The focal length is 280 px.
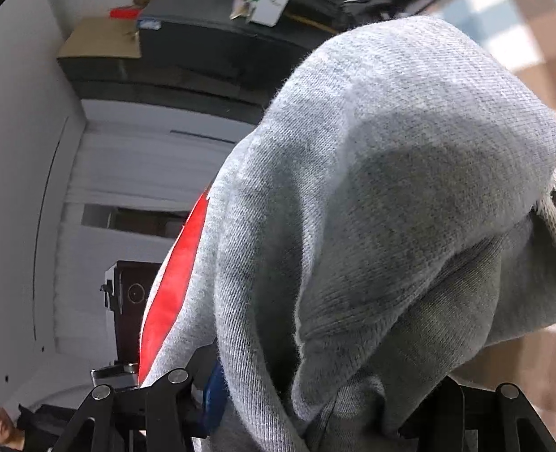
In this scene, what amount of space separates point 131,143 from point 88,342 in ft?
7.374

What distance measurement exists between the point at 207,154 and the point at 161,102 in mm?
789

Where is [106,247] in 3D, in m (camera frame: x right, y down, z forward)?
(-1.854, 0.195, 2.564)

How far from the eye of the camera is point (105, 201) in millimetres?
2541

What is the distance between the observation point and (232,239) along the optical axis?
0.246 feet

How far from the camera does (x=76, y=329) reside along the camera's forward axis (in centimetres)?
238.4

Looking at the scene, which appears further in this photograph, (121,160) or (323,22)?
(121,160)

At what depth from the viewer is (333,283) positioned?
0.205 feet

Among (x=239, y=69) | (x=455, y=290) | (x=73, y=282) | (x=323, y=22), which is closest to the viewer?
(x=455, y=290)

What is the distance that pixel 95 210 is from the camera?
2.515m

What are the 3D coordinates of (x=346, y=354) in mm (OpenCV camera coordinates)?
(17, 32, 61)

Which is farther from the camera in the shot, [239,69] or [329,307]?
[239,69]

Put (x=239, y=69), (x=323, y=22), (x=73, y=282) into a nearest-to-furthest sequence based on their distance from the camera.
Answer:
(x=323, y=22) < (x=239, y=69) < (x=73, y=282)

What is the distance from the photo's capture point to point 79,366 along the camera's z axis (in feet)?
7.690

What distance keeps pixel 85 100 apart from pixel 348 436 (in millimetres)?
3008

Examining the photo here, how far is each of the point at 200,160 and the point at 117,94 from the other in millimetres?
1128

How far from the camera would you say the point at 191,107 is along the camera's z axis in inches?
85.63

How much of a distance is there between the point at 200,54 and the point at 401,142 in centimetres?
185.6

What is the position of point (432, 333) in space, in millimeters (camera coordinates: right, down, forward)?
(39, 27, 59)

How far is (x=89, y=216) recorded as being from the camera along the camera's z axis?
8.188ft

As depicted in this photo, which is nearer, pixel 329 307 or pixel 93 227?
pixel 329 307

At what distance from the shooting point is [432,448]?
0.047 meters

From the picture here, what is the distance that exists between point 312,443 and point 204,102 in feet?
7.823
